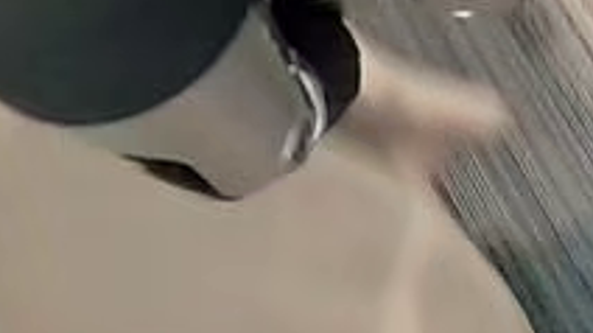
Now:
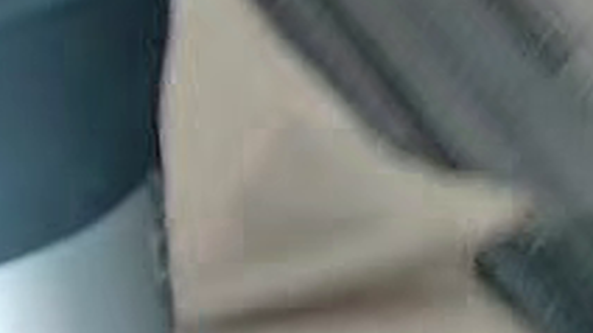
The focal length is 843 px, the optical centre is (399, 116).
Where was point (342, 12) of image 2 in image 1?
out of view
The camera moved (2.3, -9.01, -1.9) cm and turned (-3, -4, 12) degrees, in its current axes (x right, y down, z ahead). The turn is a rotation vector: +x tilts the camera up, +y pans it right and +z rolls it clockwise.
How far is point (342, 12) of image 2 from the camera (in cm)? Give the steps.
Match in image 1: out of view, so can't triangulate
Depth by eye ≈ 71.4 cm
